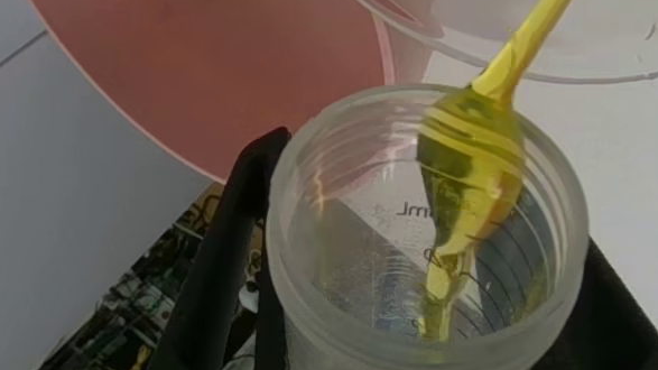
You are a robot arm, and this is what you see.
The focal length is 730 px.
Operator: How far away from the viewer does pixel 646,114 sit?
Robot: Close to 220 millimeters.
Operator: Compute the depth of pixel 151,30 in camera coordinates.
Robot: Pixel 151,30 sits about 254 millimeters away.
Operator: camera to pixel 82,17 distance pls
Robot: Pixel 82,17 sits about 245 millimeters away.
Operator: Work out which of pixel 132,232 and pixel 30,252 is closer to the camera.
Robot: It's pixel 30,252.
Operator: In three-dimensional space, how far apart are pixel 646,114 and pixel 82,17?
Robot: Approximately 186 millimeters.
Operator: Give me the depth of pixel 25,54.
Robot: Maybe 383 millimeters.
